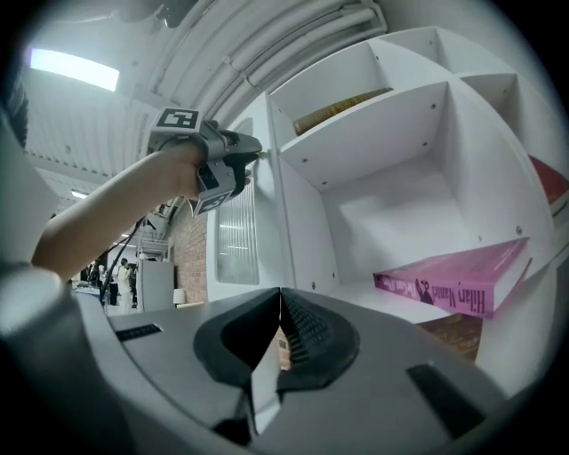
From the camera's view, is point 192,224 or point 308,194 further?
point 192,224

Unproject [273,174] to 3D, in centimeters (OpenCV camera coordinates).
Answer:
(-1.6, -9.0, 24.1)

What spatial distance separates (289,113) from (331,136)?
33.9 cm

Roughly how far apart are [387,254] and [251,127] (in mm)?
542

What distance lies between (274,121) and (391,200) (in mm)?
395

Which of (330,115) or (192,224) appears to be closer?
(330,115)

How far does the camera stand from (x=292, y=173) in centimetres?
30.1

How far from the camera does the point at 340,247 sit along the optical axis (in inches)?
15.22

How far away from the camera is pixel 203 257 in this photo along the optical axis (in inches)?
45.46

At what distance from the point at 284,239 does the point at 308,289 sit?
3.90 inches

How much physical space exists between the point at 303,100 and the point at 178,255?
250.9 centimetres

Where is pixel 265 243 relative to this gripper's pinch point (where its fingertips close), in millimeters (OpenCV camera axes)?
(-21, -20, 116)

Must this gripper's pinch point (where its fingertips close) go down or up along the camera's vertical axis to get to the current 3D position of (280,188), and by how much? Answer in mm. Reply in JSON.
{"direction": "up", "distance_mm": 116}

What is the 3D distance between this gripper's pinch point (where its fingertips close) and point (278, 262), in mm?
92

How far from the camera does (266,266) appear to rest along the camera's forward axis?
213mm

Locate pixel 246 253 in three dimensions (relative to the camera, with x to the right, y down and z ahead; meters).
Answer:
(-0.070, 0.061, 0.261)

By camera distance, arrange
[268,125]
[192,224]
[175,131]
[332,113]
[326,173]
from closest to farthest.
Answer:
[175,131] → [332,113] → [268,125] → [326,173] → [192,224]

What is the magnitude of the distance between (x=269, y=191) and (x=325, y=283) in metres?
0.231

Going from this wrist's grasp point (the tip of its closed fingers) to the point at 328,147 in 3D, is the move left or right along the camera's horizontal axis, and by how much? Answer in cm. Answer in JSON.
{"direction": "right", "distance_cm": 10.8}

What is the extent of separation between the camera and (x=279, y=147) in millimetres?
288

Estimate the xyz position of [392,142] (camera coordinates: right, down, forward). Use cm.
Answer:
(26.2, -19.1, 23.7)

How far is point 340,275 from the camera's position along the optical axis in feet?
1.218

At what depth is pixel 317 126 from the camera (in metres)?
0.219

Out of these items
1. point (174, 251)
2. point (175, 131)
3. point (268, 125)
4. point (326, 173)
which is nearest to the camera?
point (175, 131)

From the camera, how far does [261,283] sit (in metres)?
0.213

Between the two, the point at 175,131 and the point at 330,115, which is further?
the point at 330,115

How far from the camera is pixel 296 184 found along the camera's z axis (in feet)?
0.985
